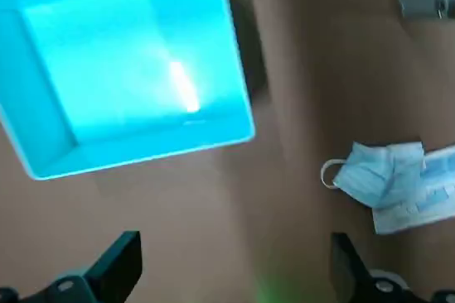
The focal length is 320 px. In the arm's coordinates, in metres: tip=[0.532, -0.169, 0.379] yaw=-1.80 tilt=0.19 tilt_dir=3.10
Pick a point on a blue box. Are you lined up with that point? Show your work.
Blue box: pixel (116, 69)
Where the gripper would land: (244, 106)
Gap right in the image ≈ -0.198 m
Gap up in the image ≈ 0.038 m
Image right, in the arm's axes = (cos(yaw), sin(yaw)) = (cos(-1.80), sin(-1.80)) = (-0.227, -0.974)
Image up, in the arm's axes = (-sin(yaw), cos(yaw)) = (0.974, -0.227)
Move = gap right × image right + gap up × image up = -0.198 × (-0.227, -0.974) + 0.038 × (0.974, -0.227) = (0.082, 0.184) m
New position = tip + move = (0.532, -0.169) + (0.082, 0.184) = (0.614, 0.015) m
Distance to move = √(0.082² + 0.184²) = 0.201 m
Lined up (within 0.02 m)? 0.201 ≥ 0.02, so no
